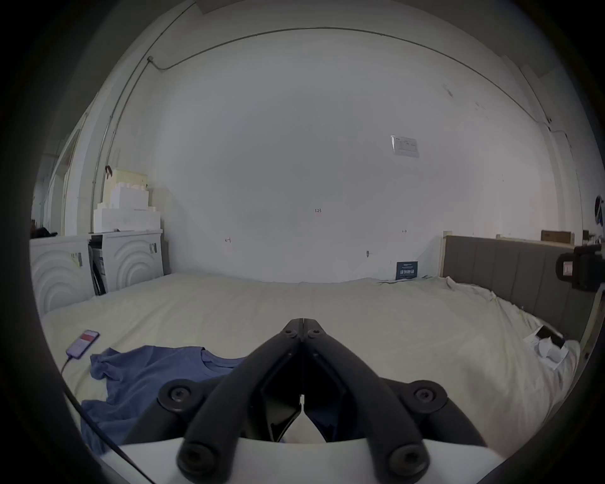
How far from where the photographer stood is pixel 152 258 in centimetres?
104.5

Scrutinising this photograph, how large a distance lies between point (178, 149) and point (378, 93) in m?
1.79

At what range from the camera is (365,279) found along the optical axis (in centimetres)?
113.2

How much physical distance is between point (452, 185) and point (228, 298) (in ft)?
5.72

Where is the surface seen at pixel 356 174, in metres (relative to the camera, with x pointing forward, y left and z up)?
(1.125, -0.362, 0.461)

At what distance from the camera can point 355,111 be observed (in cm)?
107.9

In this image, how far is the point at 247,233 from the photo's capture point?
1.21m

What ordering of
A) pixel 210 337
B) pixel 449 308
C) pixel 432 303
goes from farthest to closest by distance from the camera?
pixel 432 303
pixel 449 308
pixel 210 337

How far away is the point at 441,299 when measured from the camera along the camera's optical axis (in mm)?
655

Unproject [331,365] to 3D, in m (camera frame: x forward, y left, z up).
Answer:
(0.063, -0.012, -0.052)

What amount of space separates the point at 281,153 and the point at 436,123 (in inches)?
53.56

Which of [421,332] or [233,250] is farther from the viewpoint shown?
[233,250]

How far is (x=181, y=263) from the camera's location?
127.4cm

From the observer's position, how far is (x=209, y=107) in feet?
3.80

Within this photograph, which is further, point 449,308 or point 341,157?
point 341,157

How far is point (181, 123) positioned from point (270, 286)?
1.71m

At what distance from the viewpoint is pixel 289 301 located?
793 mm

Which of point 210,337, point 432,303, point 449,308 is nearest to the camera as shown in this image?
point 210,337

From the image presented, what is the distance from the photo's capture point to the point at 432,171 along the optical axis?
1070 mm

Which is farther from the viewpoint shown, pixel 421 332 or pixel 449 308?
pixel 449 308

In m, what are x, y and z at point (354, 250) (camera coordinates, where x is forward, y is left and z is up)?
(1.163, -0.344, -0.056)

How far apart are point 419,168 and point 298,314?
128.7cm

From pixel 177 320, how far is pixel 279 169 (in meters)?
1.07
